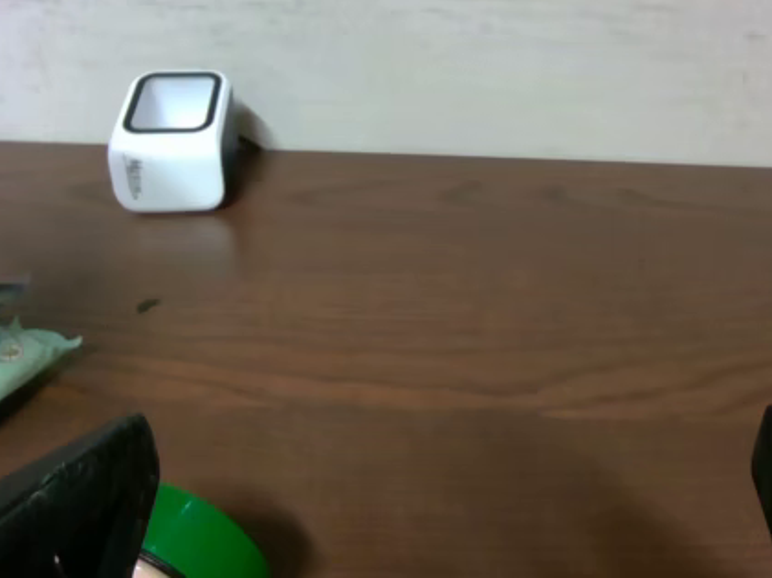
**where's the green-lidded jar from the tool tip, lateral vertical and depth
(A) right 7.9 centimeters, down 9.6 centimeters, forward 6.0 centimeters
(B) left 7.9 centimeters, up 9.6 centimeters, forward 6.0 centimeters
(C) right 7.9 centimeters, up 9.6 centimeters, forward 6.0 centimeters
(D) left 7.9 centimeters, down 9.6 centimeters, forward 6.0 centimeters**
(D)

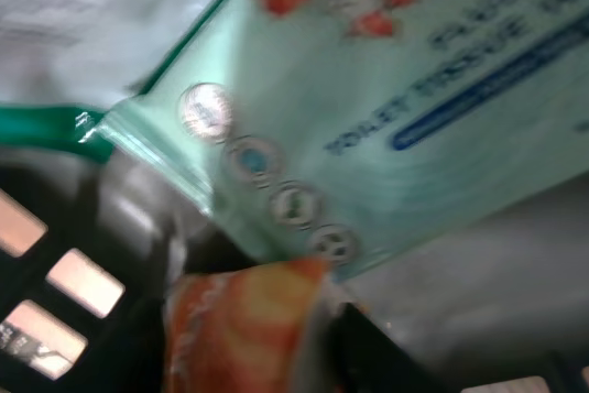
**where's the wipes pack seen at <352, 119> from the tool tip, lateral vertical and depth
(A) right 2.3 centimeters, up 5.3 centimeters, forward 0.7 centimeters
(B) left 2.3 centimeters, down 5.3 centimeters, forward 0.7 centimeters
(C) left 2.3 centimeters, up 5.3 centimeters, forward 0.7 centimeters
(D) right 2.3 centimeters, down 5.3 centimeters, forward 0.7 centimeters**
(A)

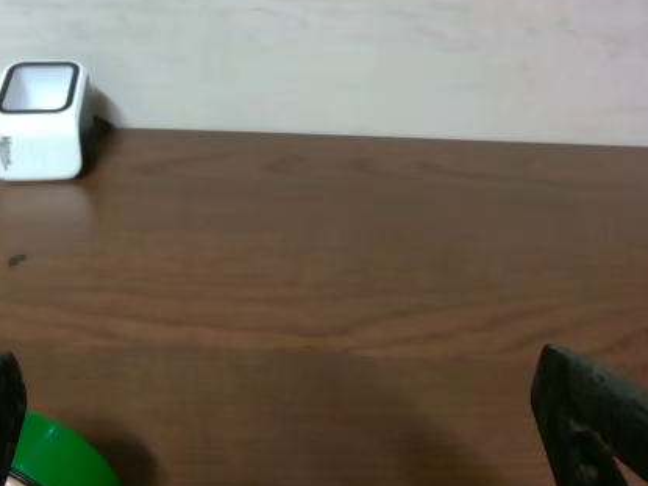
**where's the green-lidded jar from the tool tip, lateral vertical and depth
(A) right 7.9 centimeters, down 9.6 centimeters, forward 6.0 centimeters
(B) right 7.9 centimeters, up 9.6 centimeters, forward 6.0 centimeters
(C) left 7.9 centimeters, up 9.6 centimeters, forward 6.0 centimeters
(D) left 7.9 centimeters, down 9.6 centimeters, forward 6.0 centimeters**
(D)

